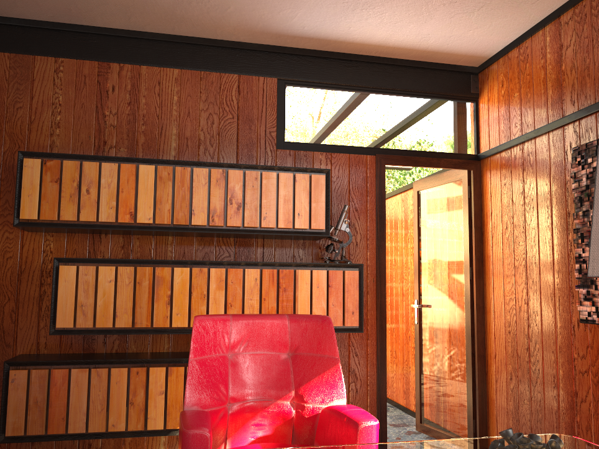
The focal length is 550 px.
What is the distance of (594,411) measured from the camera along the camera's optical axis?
2.62 metres

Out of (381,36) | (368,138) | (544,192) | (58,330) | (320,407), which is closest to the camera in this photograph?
(320,407)

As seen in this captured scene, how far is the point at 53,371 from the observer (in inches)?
107

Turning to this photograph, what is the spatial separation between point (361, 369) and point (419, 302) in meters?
1.03

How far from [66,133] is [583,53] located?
2819 millimetres

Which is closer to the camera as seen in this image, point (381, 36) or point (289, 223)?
point (289, 223)

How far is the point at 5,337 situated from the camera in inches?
118

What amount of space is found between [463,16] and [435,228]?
5.11ft

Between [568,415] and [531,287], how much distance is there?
698mm

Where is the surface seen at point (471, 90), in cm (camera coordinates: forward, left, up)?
(376, -117, 92)

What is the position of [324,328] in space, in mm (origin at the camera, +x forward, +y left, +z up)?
(2172, -99, -410)

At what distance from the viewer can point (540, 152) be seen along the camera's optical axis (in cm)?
310

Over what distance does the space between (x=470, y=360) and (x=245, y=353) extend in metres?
1.99

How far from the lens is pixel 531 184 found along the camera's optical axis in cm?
317

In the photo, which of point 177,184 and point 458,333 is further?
point 458,333

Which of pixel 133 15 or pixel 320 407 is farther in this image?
pixel 133 15

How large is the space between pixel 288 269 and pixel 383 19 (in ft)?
4.96

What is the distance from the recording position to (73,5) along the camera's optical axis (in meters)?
3.01

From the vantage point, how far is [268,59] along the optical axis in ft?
11.4

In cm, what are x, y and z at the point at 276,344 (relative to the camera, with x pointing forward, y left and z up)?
(224, 9, -49)

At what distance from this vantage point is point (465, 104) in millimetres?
3770

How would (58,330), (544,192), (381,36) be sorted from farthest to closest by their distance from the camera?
1. (381,36)
2. (544,192)
3. (58,330)

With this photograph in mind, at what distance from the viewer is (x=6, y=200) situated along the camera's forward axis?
3061mm
